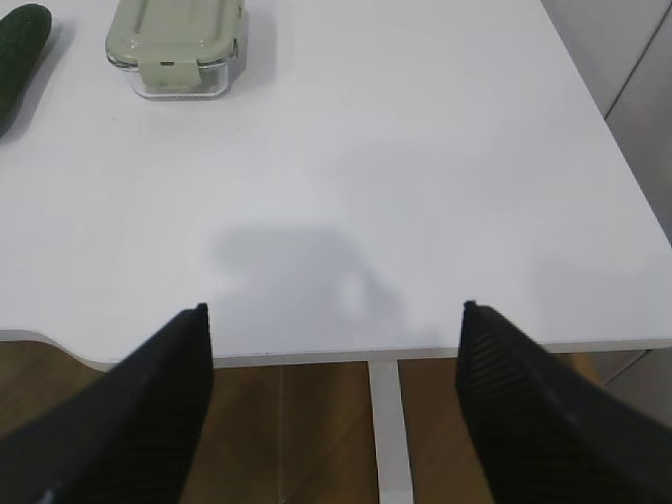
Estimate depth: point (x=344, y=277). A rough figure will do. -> Relative to the camera, point (x=344, y=277) sits at a depth of 14in.
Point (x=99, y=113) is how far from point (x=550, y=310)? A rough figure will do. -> The vector from point (x=550, y=310) to point (x=99, y=113) has a length of 15in.
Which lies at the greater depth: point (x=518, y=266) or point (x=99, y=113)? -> In terms of distance to the camera, between point (x=518, y=266) and point (x=99, y=113) the larger belongs to point (x=99, y=113).
